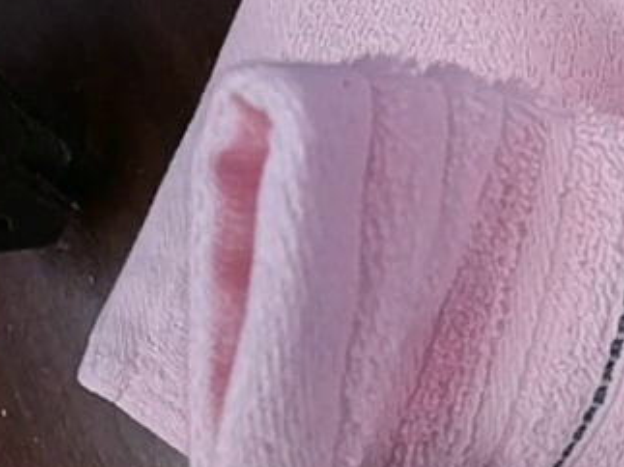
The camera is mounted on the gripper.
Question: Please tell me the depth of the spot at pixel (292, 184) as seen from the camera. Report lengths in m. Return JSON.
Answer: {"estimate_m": 0.076}

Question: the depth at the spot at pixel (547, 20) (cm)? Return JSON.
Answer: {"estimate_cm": 13.5}

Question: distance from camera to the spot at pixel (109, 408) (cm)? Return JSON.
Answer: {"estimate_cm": 17.1}

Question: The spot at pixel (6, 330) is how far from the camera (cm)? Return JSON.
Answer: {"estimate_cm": 18.1}

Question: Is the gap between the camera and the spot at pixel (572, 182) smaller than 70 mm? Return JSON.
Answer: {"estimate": false}

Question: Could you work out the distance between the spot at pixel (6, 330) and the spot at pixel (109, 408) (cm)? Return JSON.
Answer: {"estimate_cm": 4.1}

